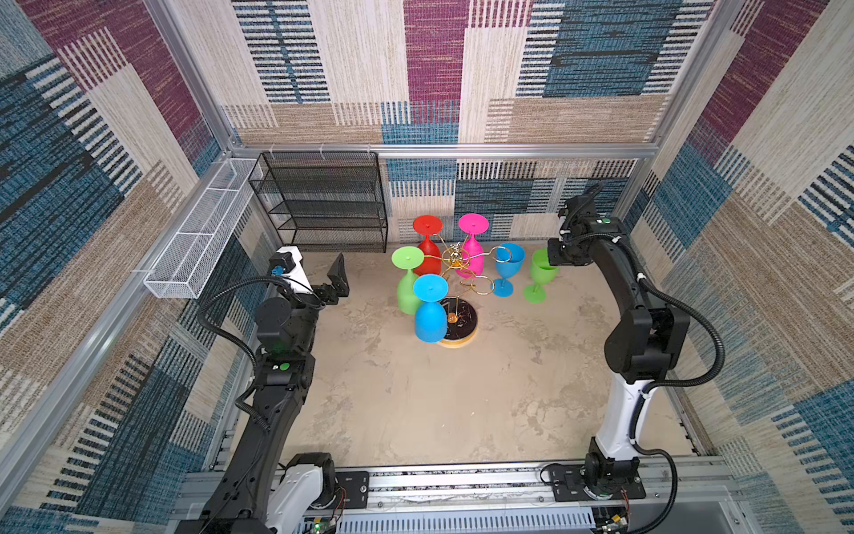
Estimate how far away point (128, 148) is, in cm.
63.7
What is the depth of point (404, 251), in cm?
80.0
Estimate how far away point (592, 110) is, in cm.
89.7
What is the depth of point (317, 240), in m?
1.240
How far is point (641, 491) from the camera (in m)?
0.739
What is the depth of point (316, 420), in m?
0.850
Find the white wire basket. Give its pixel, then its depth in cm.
(178, 275), 70.2 cm
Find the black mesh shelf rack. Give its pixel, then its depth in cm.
(325, 202), 111.8 cm
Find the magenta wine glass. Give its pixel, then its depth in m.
(472, 224), 0.851 m
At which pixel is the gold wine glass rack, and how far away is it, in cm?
(461, 314), 103.0 cm
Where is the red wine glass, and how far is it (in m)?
(428, 225), 0.849 m
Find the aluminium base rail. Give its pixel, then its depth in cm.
(453, 498), 74.2 cm
